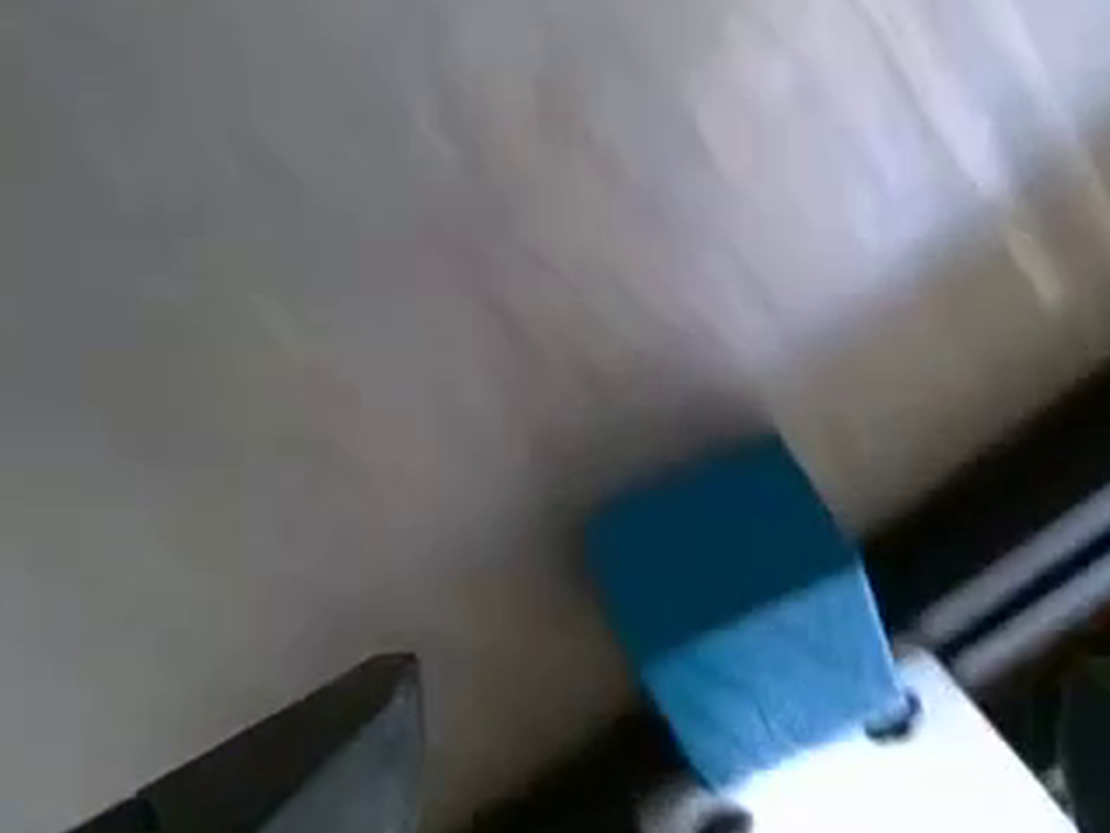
Query: the depth at the blue block near column 723, row 561? Use m.
Result: about 0.14 m
Query: The blue block near column 723, row 561 — how wide is it in reality? Use m.
Result: about 0.03 m
